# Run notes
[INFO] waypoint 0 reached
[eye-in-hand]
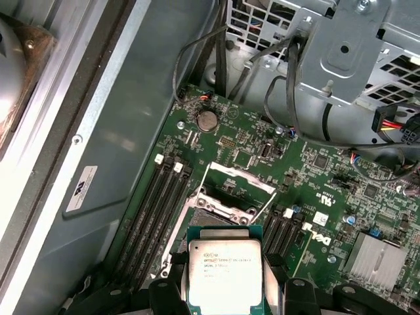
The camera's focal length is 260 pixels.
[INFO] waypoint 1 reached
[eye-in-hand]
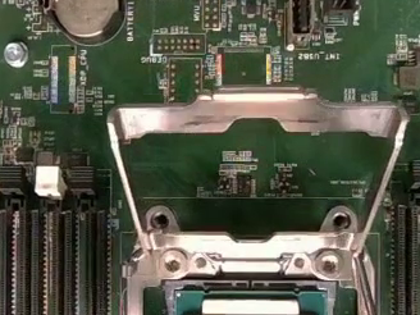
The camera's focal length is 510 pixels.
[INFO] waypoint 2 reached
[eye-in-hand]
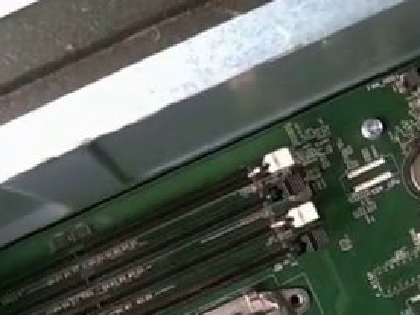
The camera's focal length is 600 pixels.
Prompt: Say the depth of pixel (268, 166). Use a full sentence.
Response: Seen from the camera, pixel (268, 166) lies at a depth of 0.213 meters.

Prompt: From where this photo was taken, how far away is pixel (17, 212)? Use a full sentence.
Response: From the lens, pixel (17, 212) is about 0.202 meters away.

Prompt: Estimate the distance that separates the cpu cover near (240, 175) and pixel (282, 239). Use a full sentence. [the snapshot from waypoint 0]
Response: The cpu cover near (240, 175) and pixel (282, 239) sit about 0.075 meters from each other.

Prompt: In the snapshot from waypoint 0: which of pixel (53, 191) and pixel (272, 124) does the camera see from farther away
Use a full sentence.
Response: In terms of distance to the camera, between pixel (53, 191) and pixel (272, 124) the larger belongs to pixel (272, 124).

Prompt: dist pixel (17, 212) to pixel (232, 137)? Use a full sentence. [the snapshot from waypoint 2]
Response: From pixel (17, 212) to pixel (232, 137) it is 0.080 meters.

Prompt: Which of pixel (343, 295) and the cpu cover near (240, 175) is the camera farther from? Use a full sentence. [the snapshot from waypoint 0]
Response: Out of pixel (343, 295) and the cpu cover near (240, 175), the one further from the camera is the cpu cover near (240, 175).

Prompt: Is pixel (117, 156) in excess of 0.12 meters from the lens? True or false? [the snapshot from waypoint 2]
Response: true

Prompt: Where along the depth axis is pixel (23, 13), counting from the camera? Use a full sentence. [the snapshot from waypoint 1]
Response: Pixel (23, 13) is at a depth of 0.164 meters.

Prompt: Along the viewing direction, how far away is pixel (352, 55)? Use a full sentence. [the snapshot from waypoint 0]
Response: Looking through the camera, pixel (352, 55) is about 0.184 meters away.

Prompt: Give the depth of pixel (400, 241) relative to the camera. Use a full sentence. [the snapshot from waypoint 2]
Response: Along the camera's viewing axis, pixel (400, 241) is 0.226 meters out.

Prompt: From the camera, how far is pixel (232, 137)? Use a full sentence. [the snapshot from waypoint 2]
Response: The picture puts pixel (232, 137) at a depth of 0.222 meters.

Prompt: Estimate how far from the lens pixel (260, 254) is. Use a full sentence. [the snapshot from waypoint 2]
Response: From where the picture was taken, pixel (260, 254) is about 0.220 meters away.

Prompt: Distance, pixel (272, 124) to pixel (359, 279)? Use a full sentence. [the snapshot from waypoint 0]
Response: The distance separating pixel (272, 124) and pixel (359, 279) is roughly 0.176 meters.

